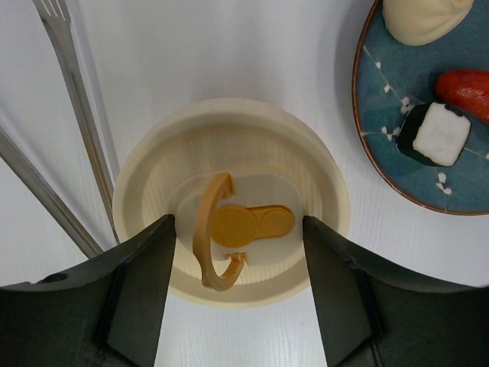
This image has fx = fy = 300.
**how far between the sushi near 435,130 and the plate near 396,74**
2.0 in

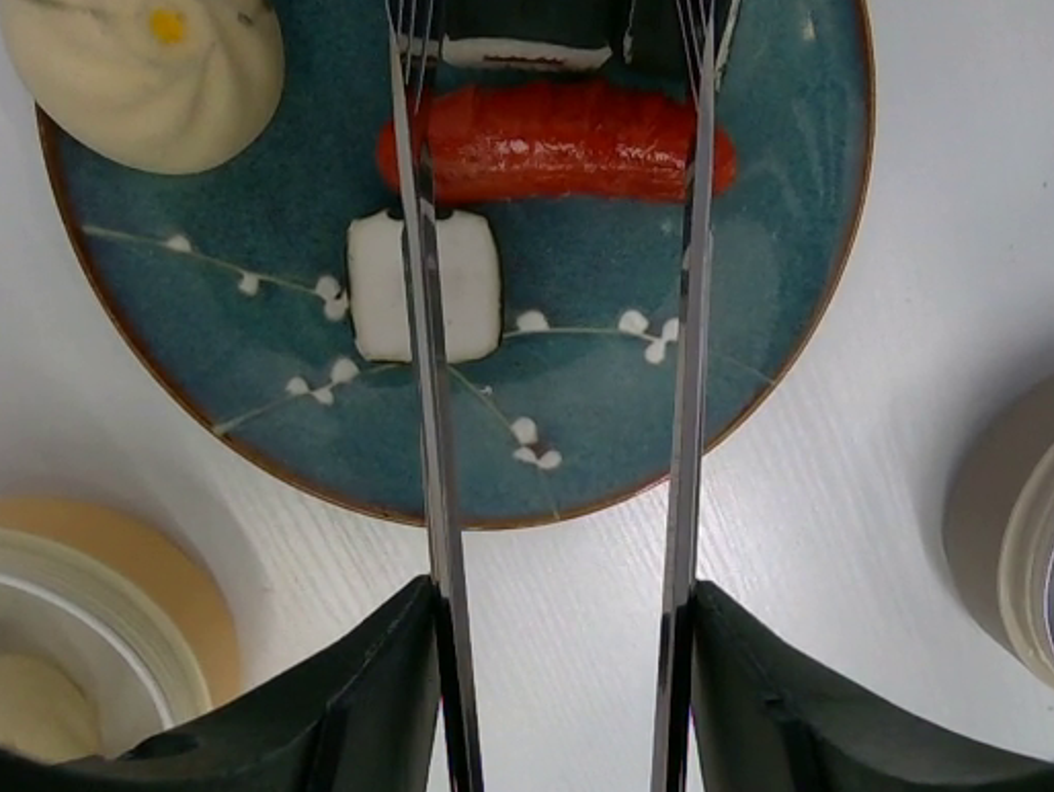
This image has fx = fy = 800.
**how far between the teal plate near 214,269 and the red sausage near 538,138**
3.8 in

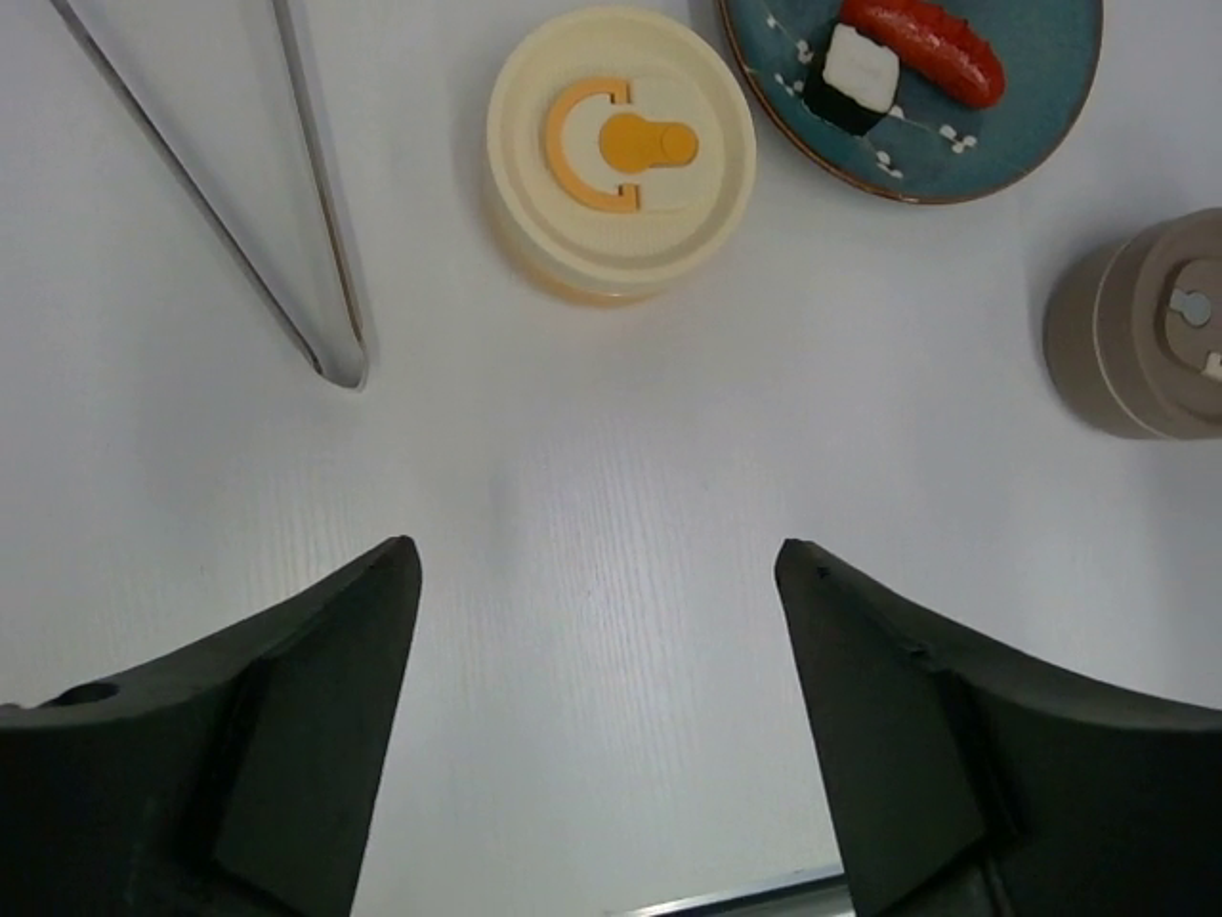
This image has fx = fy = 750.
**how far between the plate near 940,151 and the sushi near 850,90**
2.7 in

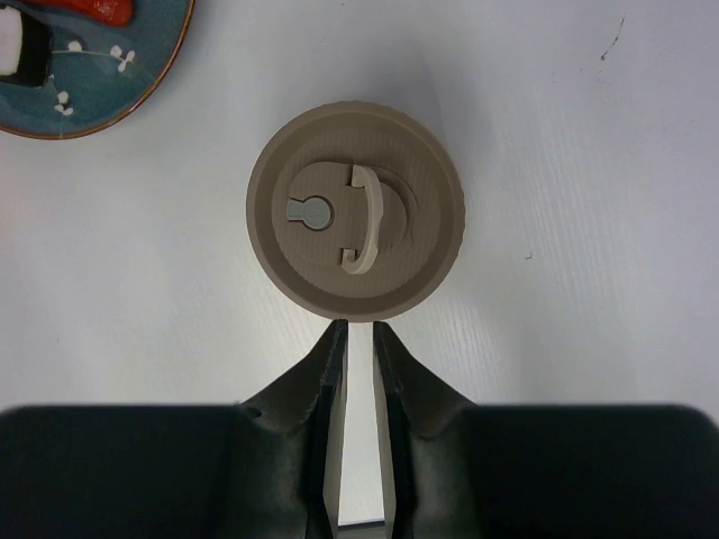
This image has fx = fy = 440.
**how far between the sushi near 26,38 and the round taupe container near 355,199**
8.8 in

